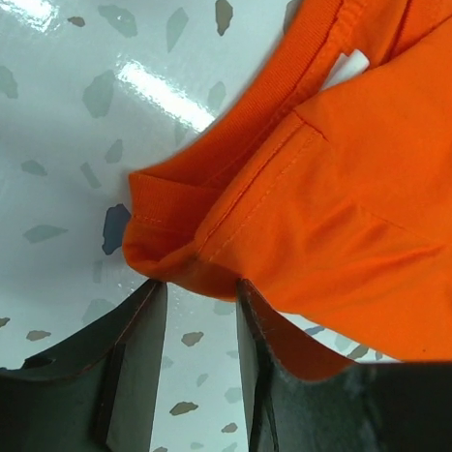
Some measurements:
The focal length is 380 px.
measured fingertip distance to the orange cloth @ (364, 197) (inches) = 3.8
